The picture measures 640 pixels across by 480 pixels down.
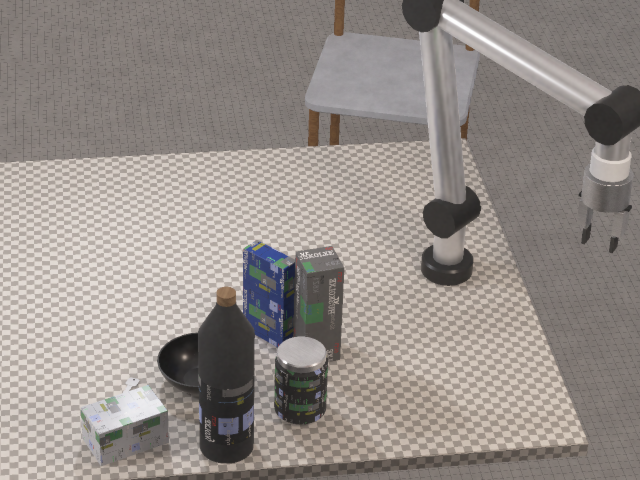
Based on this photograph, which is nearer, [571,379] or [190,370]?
[190,370]

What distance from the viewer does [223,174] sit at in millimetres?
3409

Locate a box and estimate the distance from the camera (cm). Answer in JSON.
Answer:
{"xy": [124, 425], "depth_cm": 267.9}

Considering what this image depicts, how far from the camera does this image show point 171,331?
298.9 centimetres

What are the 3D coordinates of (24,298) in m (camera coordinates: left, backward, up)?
(0.534, -3.054, -0.106)

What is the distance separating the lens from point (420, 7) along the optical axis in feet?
9.39

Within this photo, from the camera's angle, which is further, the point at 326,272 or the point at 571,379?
the point at 571,379

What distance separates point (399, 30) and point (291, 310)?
10.060 ft

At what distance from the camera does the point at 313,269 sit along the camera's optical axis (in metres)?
2.81

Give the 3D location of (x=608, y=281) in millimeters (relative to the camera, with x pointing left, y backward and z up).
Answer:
(-800, -4690, -115)

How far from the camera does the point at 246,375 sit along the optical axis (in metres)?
2.63

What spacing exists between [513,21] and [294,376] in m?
3.43

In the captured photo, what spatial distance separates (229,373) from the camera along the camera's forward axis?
2607mm

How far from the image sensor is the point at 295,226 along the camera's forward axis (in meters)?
3.27

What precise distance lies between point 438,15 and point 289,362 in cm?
64.0

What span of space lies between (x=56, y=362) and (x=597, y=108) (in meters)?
1.01

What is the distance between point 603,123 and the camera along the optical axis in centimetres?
270.8

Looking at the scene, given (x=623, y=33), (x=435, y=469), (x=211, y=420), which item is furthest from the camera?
(x=623, y=33)
